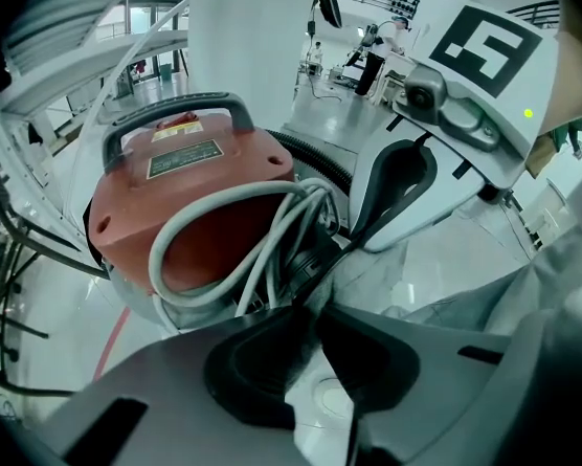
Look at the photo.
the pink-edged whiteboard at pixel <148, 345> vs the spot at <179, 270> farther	pink-edged whiteboard not visible
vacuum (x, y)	<305, 269>
